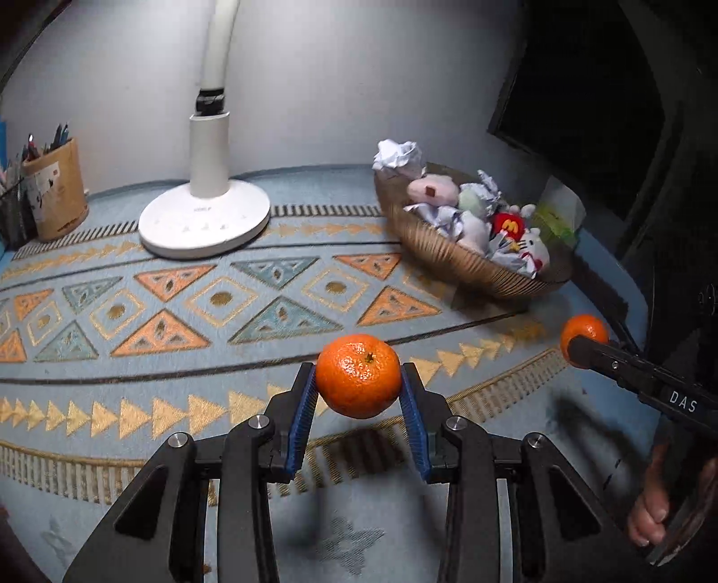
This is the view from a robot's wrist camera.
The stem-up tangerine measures 1.3 inches across.
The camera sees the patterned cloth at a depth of 7.6 inches.
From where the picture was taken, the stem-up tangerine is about 3.9 inches away.
